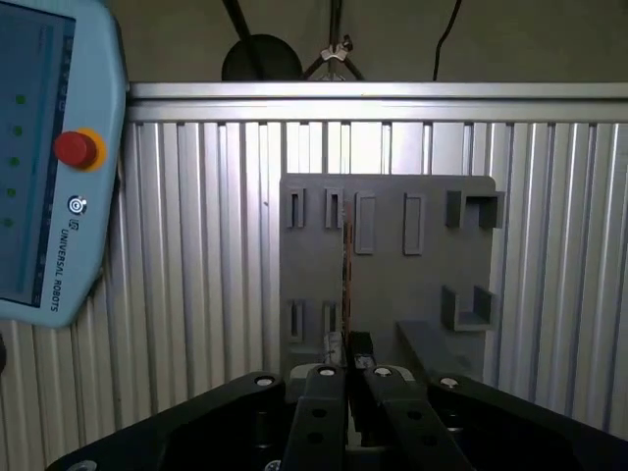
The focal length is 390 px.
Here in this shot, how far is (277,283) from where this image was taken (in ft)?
1.278

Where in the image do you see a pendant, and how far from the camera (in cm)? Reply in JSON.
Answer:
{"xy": [39, 166], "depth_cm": 34.3}

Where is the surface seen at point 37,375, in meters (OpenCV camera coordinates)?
(-0.293, 0.143, 0.405)

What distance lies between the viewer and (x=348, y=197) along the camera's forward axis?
368 millimetres

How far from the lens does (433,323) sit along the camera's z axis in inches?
15.15

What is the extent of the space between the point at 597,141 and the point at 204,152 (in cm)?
38.0

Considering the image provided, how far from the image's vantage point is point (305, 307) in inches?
15.11

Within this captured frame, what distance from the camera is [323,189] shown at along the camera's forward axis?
0.368 meters

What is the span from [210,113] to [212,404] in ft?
1.079

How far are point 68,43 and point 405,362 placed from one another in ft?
1.386

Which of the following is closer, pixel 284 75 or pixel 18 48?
pixel 18 48

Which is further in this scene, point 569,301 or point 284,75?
point 284,75

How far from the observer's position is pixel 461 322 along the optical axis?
13.95 inches

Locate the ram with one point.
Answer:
(344, 275)

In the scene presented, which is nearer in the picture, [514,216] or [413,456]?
[413,456]

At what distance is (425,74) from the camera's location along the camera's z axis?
120.6cm

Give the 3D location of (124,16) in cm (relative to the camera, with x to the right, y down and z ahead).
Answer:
(-61.7, -72.3, 124.1)

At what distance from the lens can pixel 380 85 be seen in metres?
0.366

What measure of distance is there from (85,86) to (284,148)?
7.00 inches
